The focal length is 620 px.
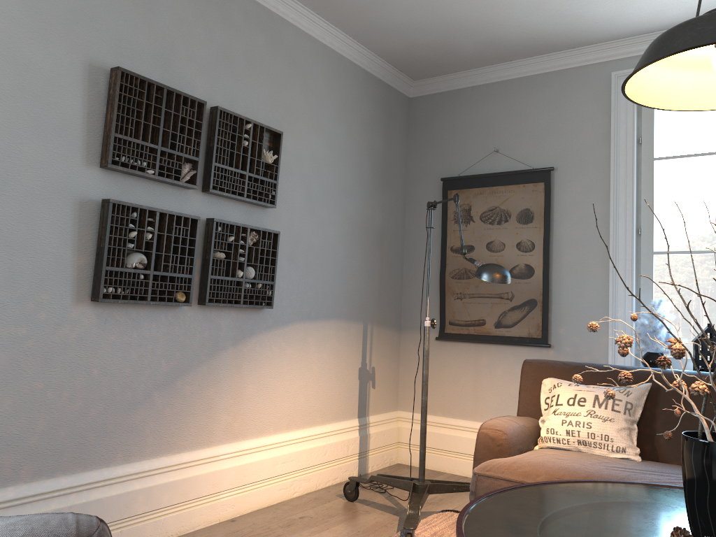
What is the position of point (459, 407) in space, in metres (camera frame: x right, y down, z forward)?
(0.68, 0.96, 4.17)

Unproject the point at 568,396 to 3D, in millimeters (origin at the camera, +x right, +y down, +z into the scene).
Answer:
(1021, 641, 3003)

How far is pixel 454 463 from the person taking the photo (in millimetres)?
4110

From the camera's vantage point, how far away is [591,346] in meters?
3.73

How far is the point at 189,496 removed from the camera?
2827 mm

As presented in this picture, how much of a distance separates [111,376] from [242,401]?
78 centimetres

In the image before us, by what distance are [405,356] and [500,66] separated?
210 centimetres

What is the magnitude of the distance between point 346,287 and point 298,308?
19.0 inches

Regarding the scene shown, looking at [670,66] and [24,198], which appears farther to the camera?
[24,198]

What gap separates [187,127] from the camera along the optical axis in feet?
9.20

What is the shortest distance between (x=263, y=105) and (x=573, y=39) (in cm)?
193

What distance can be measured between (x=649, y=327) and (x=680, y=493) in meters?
1.51

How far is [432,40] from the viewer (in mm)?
3843

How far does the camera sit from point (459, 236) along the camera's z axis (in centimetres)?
424

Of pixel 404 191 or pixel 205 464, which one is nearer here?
pixel 205 464

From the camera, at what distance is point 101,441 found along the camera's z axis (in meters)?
2.52

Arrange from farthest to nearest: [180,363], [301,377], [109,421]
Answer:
[301,377] → [180,363] → [109,421]

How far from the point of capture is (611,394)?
1537 millimetres

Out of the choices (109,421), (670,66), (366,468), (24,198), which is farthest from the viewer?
(366,468)

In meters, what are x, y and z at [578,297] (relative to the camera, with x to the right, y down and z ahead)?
(1.35, 0.20, 3.80)

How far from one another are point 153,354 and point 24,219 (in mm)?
792

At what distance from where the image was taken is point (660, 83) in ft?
5.88

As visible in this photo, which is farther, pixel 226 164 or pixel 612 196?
pixel 612 196
